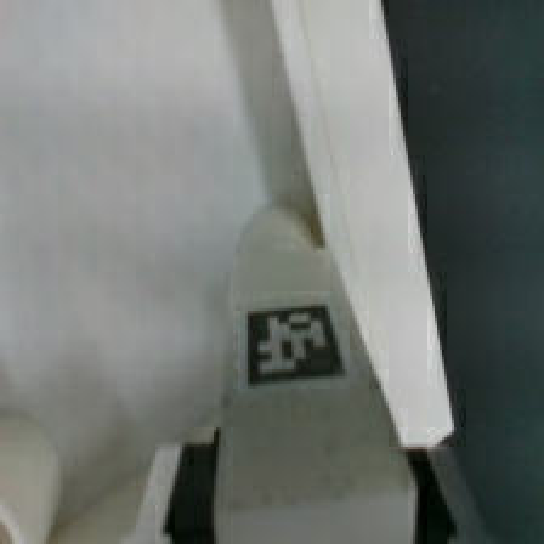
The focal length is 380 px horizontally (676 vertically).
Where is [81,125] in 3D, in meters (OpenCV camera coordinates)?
(-0.067, -0.028, 0.133)

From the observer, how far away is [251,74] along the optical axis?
133 millimetres

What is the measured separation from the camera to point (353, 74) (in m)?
0.109

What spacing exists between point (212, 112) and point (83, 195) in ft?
0.161

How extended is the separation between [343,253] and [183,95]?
63 millimetres

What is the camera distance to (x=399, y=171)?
11.5cm

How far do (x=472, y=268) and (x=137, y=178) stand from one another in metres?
0.131

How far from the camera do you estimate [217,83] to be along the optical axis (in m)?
0.133

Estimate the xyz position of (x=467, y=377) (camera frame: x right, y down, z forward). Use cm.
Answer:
(8.1, 2.6, 16.4)

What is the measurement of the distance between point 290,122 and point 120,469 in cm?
10.6

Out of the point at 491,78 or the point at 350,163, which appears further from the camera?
the point at 491,78

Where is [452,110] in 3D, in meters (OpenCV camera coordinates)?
(0.065, -0.033, 0.142)

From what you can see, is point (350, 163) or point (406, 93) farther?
point (406, 93)

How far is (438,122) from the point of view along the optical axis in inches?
5.60

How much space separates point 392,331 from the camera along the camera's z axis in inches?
4.94

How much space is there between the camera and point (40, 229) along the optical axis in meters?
0.139

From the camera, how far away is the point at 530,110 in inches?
5.66

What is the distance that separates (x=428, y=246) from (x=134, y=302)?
114mm

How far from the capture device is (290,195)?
141 millimetres

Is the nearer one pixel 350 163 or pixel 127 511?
pixel 350 163

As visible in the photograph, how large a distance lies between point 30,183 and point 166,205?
4.7 centimetres
